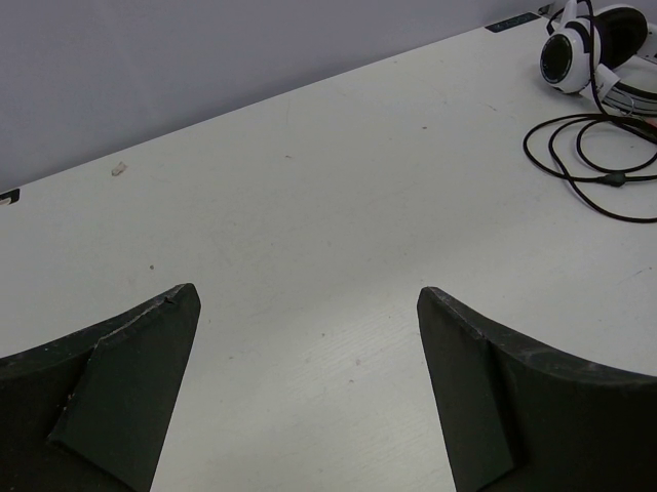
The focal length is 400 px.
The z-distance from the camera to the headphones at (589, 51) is 53.9 centimetres.
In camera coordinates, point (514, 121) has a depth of 57.9 centimetres.
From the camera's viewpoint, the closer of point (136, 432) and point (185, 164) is point (136, 432).
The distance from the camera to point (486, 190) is 50.2 centimetres.
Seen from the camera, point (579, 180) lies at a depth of 49.1 centimetres.
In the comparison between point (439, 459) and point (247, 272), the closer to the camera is point (439, 459).
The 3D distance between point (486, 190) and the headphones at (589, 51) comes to 25.3 centimetres.
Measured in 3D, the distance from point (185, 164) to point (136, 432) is 55.7 centimetres.
